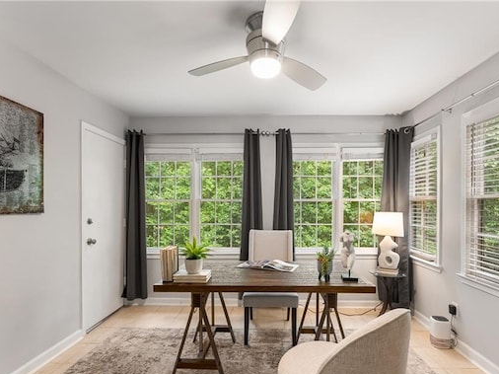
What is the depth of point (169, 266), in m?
2.348
